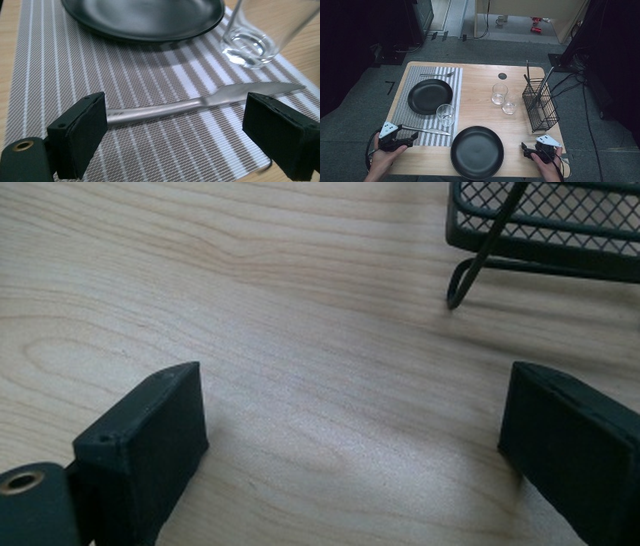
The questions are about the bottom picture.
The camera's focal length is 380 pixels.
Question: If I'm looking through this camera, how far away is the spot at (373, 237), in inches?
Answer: Around 5.3 in.

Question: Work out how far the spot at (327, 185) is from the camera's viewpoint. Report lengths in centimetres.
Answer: That's 14.9 cm.

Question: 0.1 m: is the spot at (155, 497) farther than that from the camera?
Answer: no

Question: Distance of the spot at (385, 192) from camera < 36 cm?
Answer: yes

